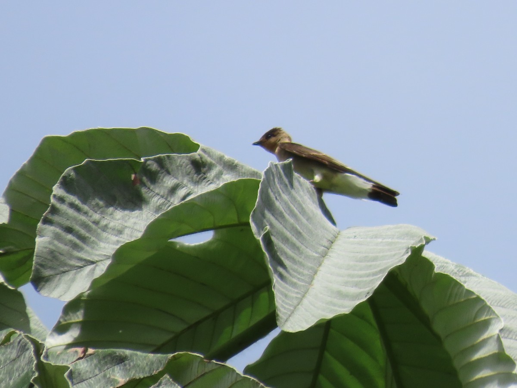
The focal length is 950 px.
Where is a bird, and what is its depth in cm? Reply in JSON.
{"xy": [325, 169], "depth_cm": 75.4}
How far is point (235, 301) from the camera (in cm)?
42.1
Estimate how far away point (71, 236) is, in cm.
39.8
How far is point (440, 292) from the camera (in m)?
0.393
